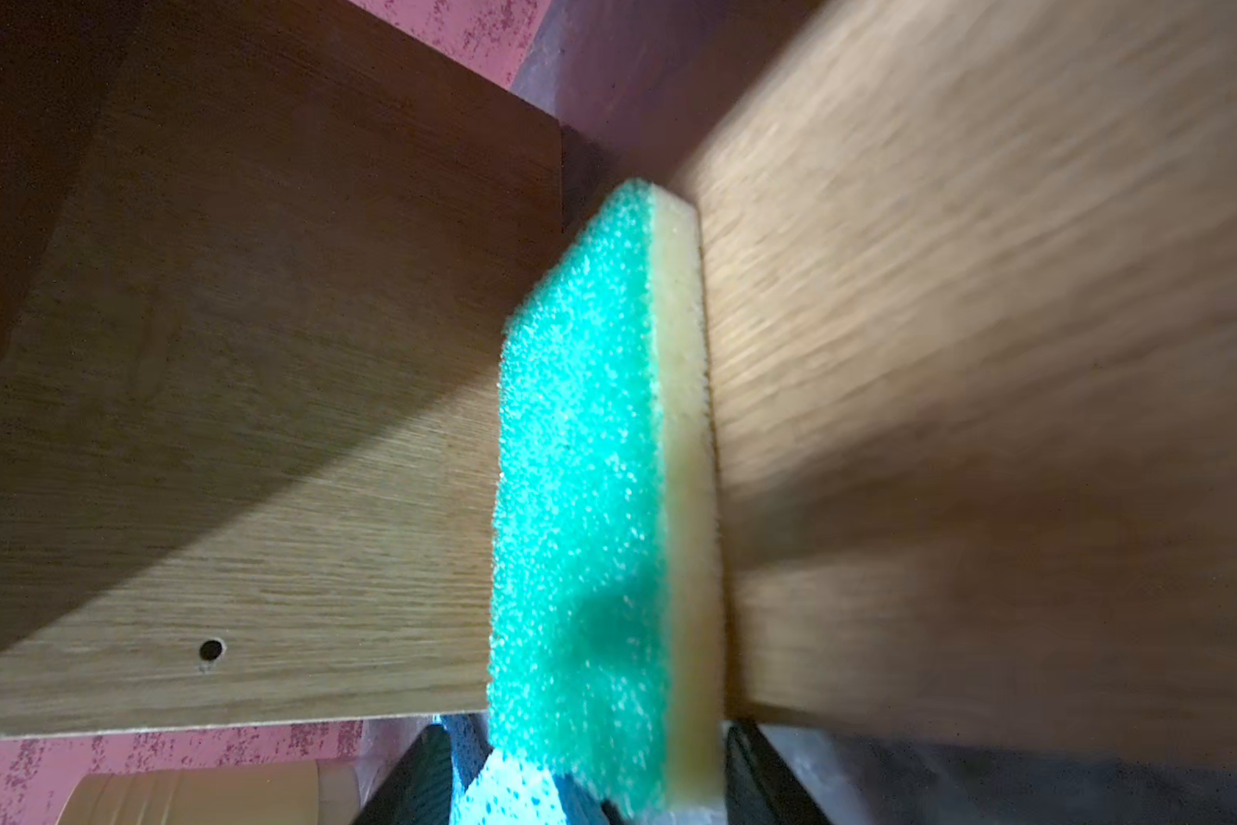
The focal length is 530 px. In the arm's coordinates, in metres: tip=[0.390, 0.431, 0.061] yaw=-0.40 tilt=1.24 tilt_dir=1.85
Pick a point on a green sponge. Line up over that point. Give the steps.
Green sponge: at (604, 693)
Where the gripper would land: (609, 750)
Gap right in the picture ≈ -0.002 m
Gap up in the picture ≈ 0.009 m
Picture right, in the arm's axes = (cos(yaw), sin(yaw)) = (cos(-0.40), sin(-0.40)) = (0.921, -0.389)
Picture up, in the arm's axes = (-sin(yaw), cos(yaw)) = (0.389, 0.921)
Move = gap right · picture right + gap up · picture up = -0.002 · (0.921, -0.389) + 0.009 · (0.389, 0.921) = (0.002, 0.009) m
Goal = tip + move = (0.390, 0.431) + (0.002, 0.009) = (0.392, 0.440) m
Distance to move = √(0.002² + 0.009²) = 0.009 m
Lined up before moving (within 0.02 m)? 0.009 < 0.02, so yes
